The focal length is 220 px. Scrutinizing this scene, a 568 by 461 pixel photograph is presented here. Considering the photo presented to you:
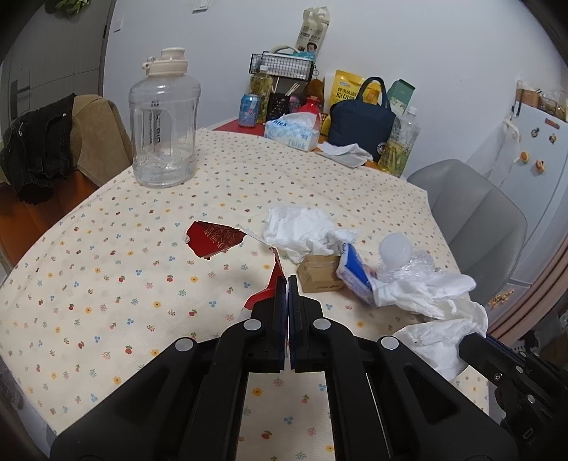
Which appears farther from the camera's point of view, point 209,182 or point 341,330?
point 209,182

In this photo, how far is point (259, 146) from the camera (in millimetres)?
542

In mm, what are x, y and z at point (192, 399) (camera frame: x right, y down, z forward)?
(-30, 56, 49)

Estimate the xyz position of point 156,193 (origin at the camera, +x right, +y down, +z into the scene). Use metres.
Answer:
(-0.203, -0.054, 0.305)

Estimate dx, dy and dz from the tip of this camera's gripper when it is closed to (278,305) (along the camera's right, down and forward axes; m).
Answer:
(-0.002, 0.000, -0.037)

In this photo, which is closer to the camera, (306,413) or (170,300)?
(306,413)

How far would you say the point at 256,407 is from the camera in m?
0.124

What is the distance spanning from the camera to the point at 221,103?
37.53 inches

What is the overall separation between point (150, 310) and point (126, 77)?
5.043 ft

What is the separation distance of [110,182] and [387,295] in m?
0.446

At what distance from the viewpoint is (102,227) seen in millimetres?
221

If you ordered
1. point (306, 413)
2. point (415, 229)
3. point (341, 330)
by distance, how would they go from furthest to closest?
point (415, 229), point (306, 413), point (341, 330)

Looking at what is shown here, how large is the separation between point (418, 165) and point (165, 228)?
1160mm

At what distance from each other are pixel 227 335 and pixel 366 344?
5.2 centimetres

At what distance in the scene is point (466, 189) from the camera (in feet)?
1.698

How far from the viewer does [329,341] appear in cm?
6.9

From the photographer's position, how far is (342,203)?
391 millimetres

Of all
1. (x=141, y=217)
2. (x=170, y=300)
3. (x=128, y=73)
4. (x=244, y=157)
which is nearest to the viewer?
(x=170, y=300)

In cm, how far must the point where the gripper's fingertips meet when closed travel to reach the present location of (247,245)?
13.8

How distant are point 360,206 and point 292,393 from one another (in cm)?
33.9

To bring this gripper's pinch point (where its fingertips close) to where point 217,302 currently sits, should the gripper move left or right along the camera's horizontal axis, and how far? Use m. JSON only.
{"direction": "left", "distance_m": 0.063}

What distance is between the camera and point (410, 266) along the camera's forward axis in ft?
0.604

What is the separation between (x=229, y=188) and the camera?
1.153ft

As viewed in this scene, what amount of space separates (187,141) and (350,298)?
0.336 m

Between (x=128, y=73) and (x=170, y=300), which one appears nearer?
(x=170, y=300)

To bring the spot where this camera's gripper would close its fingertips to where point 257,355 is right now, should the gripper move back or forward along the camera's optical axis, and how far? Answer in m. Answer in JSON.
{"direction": "back", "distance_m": 0.065}

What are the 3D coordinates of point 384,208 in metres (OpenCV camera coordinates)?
(0.210, -0.038, 0.419)
